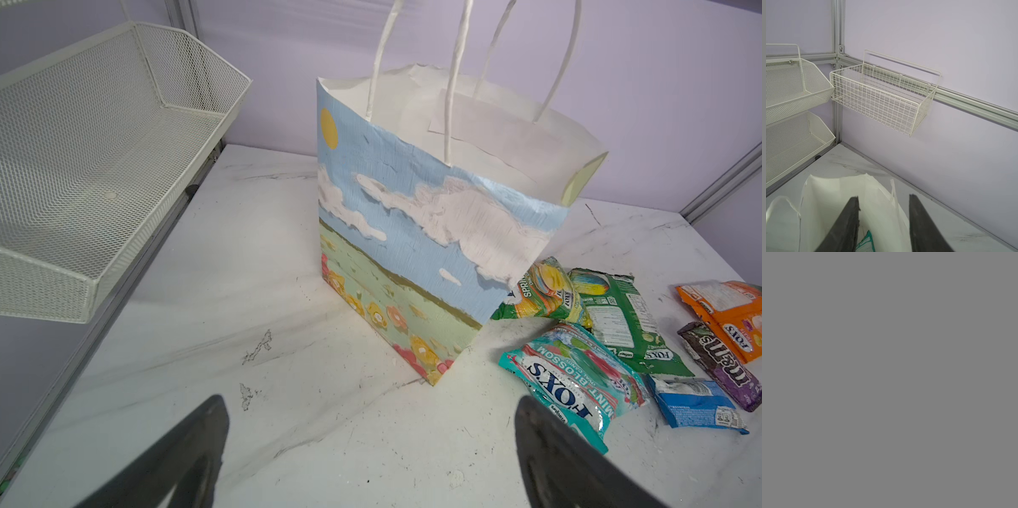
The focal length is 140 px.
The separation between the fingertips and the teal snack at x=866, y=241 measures three hundred ninety-one millimetres.
